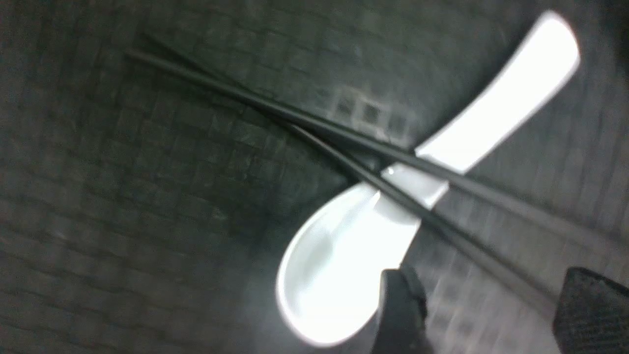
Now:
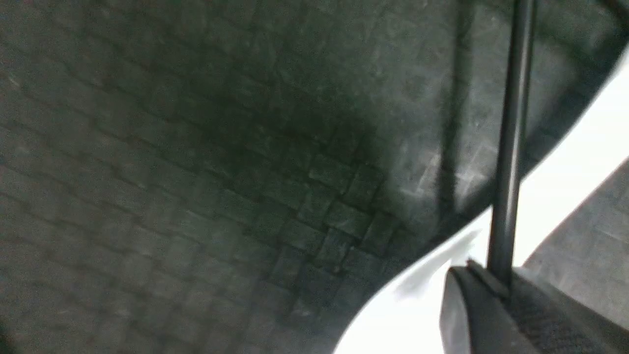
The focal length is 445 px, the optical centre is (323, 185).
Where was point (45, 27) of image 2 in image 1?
out of view
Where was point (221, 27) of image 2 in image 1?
out of view
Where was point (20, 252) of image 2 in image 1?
out of view
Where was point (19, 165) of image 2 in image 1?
out of view
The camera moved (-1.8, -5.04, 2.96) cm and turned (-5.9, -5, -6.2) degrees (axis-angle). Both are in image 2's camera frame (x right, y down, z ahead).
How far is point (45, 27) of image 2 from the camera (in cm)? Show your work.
Match in image 1: out of view, so can't triangulate
Estimated depth ≈ 13.4 cm
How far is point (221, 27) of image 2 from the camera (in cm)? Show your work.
Match in image 1: out of view, so can't triangulate
Estimated depth ≈ 13.3 cm
